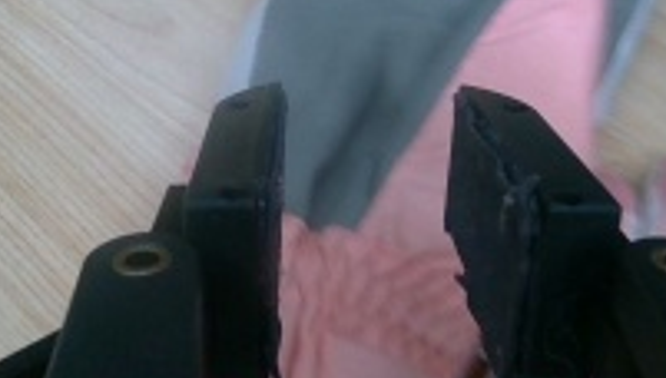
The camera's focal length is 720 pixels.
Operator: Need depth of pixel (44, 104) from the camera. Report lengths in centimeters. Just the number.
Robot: 20.4
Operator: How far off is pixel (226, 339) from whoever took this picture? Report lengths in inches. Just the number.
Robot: 3.1
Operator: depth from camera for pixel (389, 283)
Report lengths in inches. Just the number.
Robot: 6.1
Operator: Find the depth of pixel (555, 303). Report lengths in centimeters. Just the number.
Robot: 7.8
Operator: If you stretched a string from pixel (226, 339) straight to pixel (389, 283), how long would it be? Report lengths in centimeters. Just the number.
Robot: 8.0
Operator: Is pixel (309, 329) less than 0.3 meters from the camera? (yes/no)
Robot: yes
